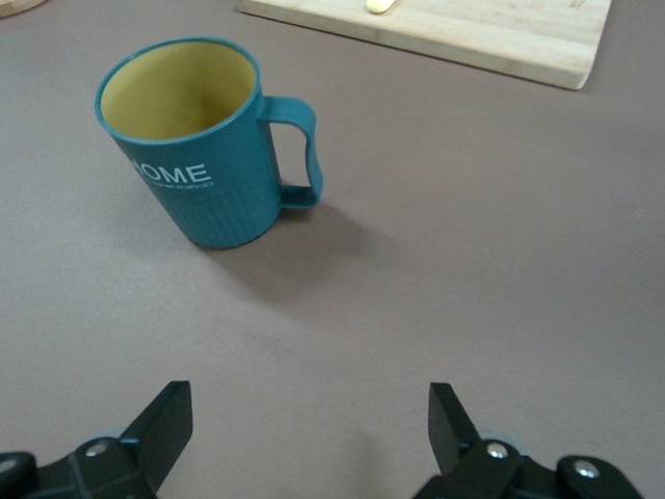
Say the cup at (183, 106) is blown rightward. Does it drift toward the edge or the middle of the image?
the middle
To tow the bamboo cutting board at (538, 41) closer to the centre of the photo, which side of it should the rope be tied to, right or left?
left
